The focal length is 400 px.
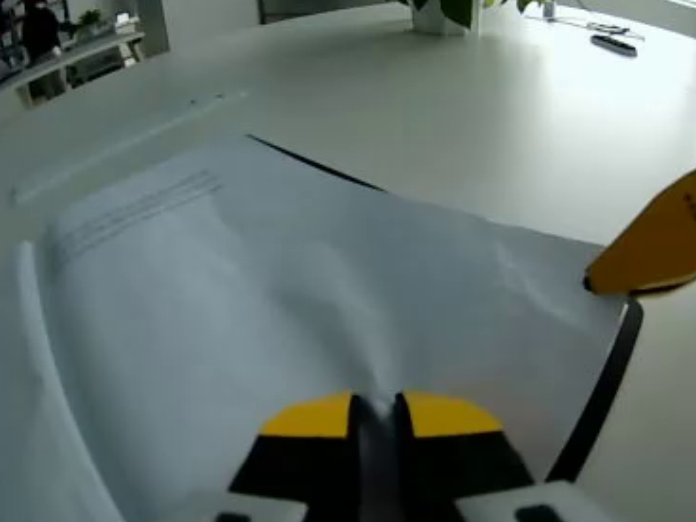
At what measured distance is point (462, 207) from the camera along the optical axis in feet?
0.711

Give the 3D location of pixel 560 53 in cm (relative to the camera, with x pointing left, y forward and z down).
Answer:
(-34.0, 50.8, -32.6)

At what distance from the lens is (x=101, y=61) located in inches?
119.25

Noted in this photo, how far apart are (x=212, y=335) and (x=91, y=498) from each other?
0.273 feet

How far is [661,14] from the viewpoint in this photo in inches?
47.95

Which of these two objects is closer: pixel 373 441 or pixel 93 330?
pixel 373 441

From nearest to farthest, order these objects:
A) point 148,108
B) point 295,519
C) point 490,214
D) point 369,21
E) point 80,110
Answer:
point 295,519 → point 490,214 → point 148,108 → point 80,110 → point 369,21

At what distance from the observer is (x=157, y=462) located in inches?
4.29

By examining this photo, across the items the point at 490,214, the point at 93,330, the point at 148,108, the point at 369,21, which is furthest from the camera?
the point at 369,21

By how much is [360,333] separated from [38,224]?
0.288m

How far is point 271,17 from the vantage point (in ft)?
10.111

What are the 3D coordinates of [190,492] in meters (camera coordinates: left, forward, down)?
(0.050, 0.102, 0.073)

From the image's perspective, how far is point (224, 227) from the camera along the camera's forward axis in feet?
0.681

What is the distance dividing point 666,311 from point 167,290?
23.1 centimetres

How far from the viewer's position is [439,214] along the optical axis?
0.662 feet

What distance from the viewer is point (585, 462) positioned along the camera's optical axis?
0.104m

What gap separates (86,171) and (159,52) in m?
2.650

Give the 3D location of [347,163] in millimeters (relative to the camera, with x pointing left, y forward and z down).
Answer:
(1, 268, -67)

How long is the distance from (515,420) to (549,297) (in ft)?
0.182

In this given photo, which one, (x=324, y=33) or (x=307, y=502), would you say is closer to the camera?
(x=307, y=502)

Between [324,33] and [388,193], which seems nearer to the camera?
[388,193]

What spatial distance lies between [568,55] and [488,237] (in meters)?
0.521

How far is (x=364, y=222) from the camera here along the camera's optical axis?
20.0 centimetres
